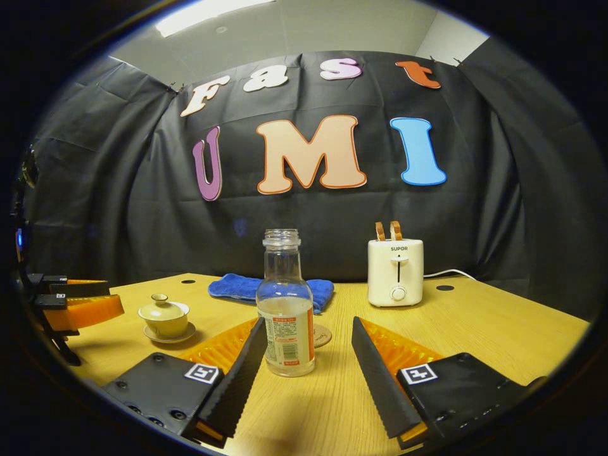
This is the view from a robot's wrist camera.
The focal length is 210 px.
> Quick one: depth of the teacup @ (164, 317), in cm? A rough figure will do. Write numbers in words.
Twenty-two centimetres
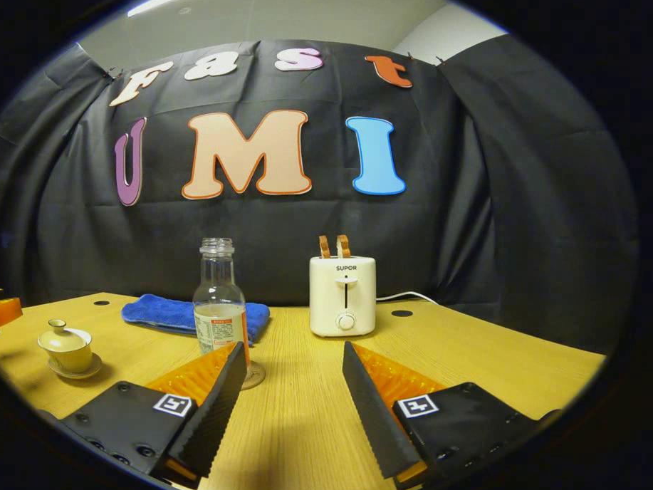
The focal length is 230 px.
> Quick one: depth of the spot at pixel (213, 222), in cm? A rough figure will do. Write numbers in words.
Sixty centimetres
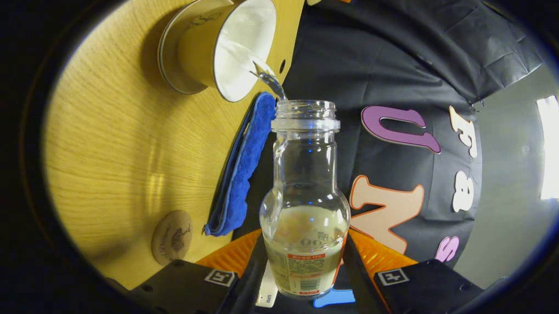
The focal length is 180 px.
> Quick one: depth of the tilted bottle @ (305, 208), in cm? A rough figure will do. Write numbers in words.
Ten centimetres
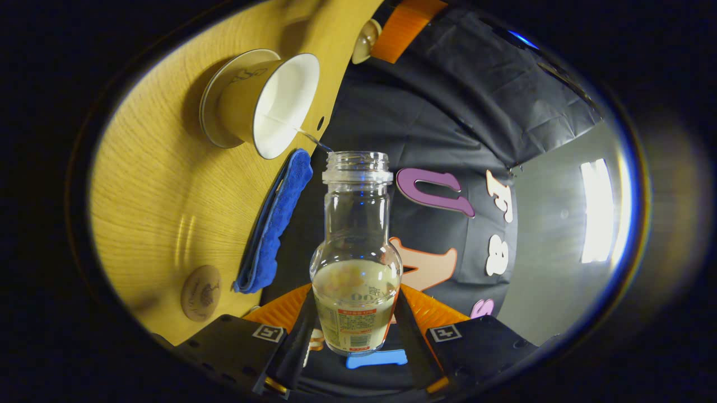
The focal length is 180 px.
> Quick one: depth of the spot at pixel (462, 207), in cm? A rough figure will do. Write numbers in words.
Seventy centimetres
